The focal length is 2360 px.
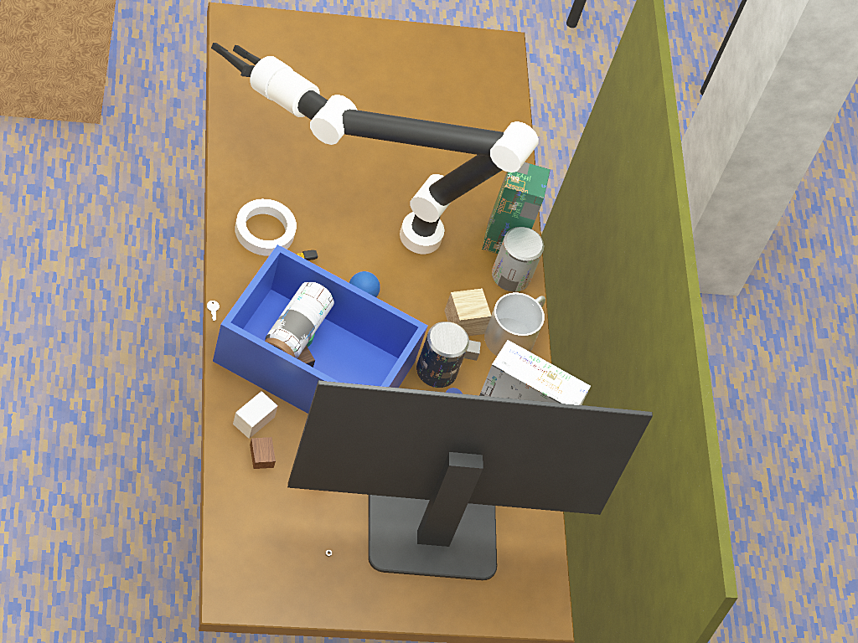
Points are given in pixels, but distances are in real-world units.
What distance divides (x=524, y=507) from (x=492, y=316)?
1.368 ft

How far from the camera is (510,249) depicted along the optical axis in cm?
421.6

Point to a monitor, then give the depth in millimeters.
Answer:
(457, 467), 3752 millimeters

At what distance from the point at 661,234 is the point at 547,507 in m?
0.65

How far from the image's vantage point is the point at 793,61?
190.92 inches

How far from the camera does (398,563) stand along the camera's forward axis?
3940mm

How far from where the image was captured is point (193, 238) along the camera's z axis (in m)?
5.37

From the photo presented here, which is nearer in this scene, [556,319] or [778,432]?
[556,319]

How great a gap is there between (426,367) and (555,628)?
51.5 centimetres

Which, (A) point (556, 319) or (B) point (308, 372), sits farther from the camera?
(A) point (556, 319)

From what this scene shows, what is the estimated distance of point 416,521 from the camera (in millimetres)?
3991

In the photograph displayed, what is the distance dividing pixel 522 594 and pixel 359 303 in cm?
58.0

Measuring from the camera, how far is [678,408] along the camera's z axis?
4.13 metres

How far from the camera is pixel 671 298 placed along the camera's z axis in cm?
422.0

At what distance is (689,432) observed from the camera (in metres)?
4.06

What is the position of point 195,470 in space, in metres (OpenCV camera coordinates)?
(-0.500, 0.319, 5.047)

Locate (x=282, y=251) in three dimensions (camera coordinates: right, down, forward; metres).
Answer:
(-0.255, -0.122, 4.106)

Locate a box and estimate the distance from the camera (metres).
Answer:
(516,203), 4.213 metres
